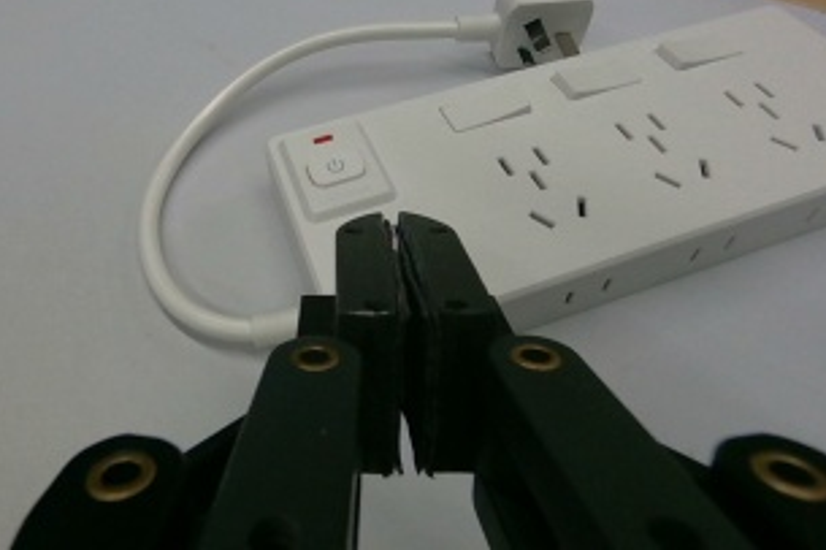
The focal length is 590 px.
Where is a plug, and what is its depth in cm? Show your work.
Location: (542, 1)
Edges: (502, 23), (589, 23)
Size in the image = 589 - 502 = 87 px
Real size ~ 3.6 cm
Distance from the camera = focal length * real size / size in the image = 590 * 3.6 / 87 = 24.4 cm
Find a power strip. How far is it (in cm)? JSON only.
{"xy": [618, 163], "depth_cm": 18.8}
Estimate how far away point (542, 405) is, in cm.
6.3
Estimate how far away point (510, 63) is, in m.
0.254
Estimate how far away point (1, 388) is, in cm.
17.8
